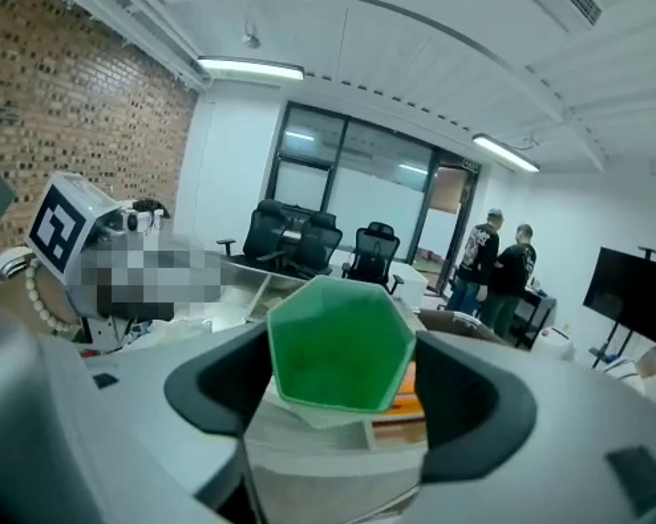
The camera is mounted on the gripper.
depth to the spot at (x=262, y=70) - 1.39 m
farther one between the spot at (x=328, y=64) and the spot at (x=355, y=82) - the spot at (x=355, y=82)
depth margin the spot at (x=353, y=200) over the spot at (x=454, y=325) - 2.37 m
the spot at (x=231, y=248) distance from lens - 2.95 m
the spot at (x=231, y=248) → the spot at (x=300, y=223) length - 1.15 m
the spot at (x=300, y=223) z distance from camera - 3.13 m
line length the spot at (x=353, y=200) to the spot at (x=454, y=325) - 2.66 m
